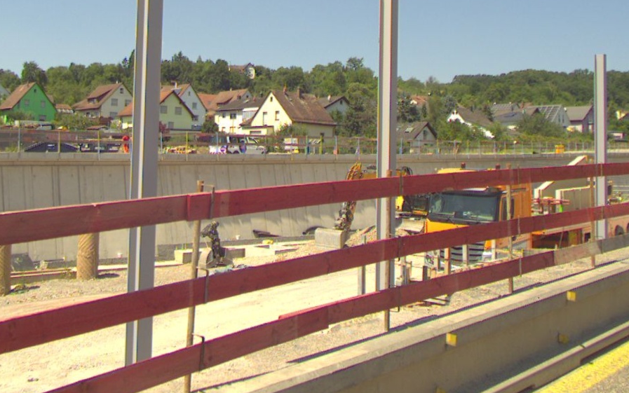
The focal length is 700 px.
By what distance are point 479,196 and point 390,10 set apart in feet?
47.9

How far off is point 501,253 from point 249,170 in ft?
75.0

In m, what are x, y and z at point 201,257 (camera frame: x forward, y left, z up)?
(32.75, 5.33, -2.78)

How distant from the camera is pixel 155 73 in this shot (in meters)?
7.62

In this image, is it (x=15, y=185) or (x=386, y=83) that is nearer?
(x=386, y=83)

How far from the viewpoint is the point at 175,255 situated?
34.2 meters

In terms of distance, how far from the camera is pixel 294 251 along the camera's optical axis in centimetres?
3328

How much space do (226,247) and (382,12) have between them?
23.1 meters

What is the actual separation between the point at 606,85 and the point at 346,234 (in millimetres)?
16323

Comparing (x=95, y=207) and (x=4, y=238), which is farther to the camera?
(x=95, y=207)

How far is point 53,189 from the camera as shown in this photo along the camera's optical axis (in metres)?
30.4

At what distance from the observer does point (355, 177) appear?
5.11 meters

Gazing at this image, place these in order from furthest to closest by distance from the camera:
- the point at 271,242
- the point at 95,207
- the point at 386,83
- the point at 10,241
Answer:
1. the point at 271,242
2. the point at 95,207
3. the point at 10,241
4. the point at 386,83

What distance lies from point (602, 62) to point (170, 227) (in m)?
21.9

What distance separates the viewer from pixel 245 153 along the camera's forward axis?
3940 cm

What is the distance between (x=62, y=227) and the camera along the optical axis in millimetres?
30510

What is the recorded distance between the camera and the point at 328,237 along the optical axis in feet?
113

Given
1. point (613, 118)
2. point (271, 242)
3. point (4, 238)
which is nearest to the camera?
point (613, 118)

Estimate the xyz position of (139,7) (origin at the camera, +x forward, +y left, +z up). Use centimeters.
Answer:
(758, 198, 207)

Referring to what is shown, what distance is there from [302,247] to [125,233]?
8570 mm

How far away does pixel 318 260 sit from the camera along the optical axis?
29.8m

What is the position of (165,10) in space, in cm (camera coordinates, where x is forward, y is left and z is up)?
(772, 169, 206)
